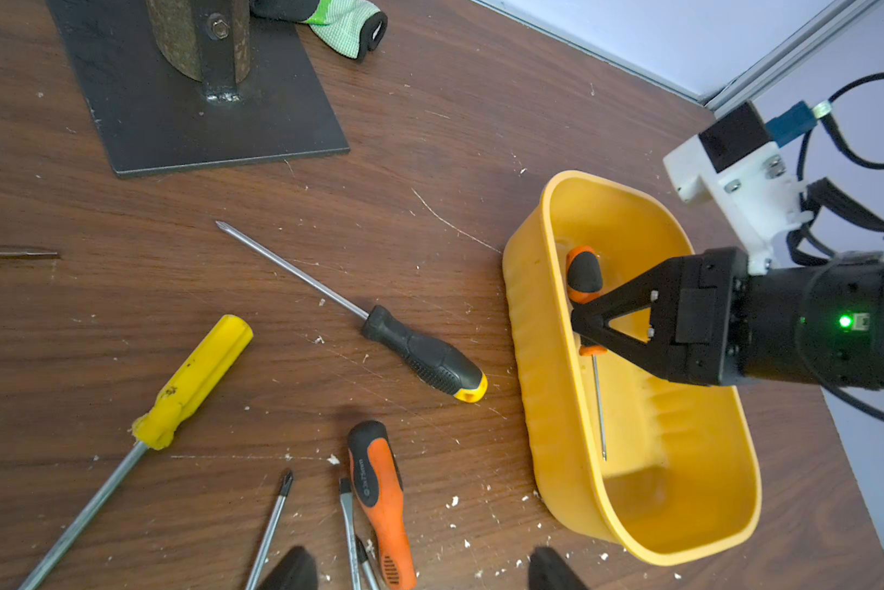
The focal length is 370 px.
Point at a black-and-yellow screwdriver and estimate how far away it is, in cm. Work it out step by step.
Position in the image: (444, 368)
Endpoints: (237, 230), (484, 394)
Apparent size = √((484 - 237)² + (394 - 230)²) = 296 px
Physical size ≈ 17.9 cm
Distance = focal length × physical size / apparent size = 370 × 17.9 / 296 = 22.4 cm
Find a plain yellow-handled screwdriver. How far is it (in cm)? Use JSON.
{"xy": [230, 336], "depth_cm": 18.8}
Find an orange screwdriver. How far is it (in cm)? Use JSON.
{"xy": [371, 459], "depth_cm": 19.5}
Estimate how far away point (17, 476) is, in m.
0.155
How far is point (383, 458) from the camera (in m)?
0.196
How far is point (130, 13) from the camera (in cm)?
22.8
